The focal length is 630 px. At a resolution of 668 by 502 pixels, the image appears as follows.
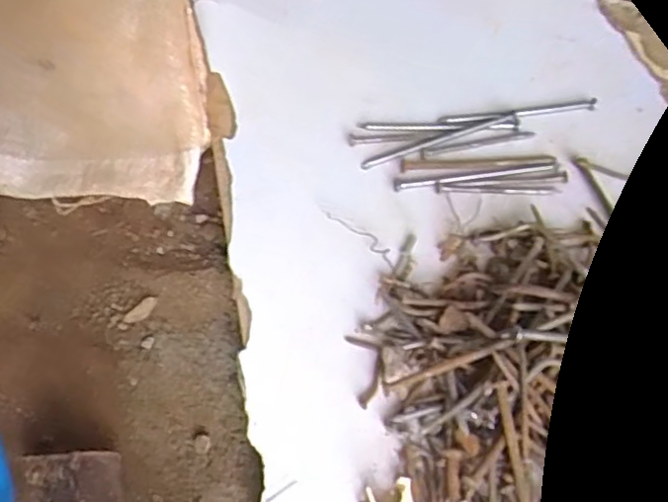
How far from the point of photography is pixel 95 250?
0.396 metres

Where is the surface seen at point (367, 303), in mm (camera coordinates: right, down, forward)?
(18, 29, 341)

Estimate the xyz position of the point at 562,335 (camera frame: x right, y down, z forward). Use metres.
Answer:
(0.110, 0.041, 0.301)

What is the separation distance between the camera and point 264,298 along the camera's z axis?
0.345 m

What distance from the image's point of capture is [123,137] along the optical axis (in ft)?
1.385

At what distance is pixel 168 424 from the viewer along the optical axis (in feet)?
1.067

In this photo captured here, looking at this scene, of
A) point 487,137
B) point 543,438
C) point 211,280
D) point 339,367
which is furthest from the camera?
point 487,137

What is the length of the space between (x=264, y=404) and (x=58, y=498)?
0.099 meters

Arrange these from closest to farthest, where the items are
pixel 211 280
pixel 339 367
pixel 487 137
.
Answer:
pixel 339 367 < pixel 211 280 < pixel 487 137

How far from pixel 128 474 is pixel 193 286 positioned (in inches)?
4.24

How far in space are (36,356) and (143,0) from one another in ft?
0.736

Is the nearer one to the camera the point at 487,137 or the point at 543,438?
the point at 543,438

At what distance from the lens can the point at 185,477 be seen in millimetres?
311

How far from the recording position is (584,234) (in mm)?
363

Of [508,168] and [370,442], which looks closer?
[370,442]

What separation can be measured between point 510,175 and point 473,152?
0.091 feet

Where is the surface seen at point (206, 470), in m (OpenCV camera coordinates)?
(-0.064, 0.110, 0.313)

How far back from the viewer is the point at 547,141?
0.408 metres

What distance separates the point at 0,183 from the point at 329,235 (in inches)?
9.34

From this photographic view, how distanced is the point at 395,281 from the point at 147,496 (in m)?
0.167

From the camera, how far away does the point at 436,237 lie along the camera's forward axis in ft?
1.196

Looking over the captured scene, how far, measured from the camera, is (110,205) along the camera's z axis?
41.7 cm
